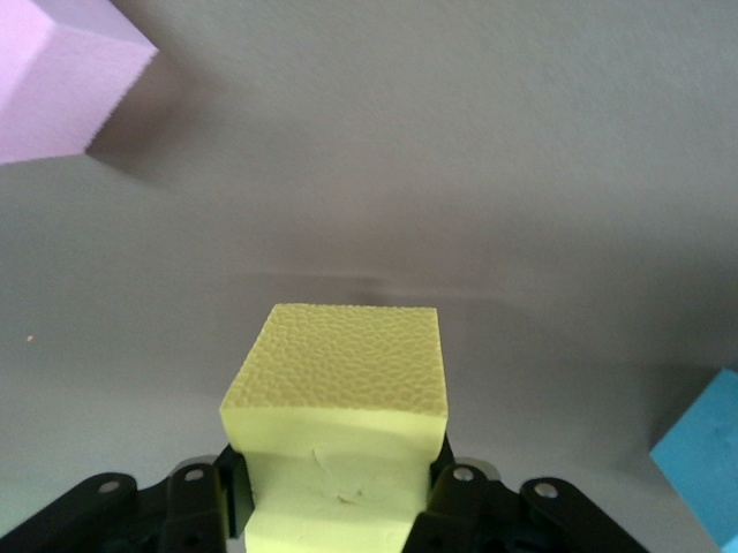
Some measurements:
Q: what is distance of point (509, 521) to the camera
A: Approximately 104 millimeters.
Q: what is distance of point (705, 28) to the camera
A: Approximately 171 millimeters.
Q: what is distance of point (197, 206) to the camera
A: Approximately 208 millimeters.
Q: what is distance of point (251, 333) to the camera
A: Approximately 230 millimeters.
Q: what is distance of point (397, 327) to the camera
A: Approximately 152 millimeters.
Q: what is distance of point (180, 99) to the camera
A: Approximately 191 millimeters.
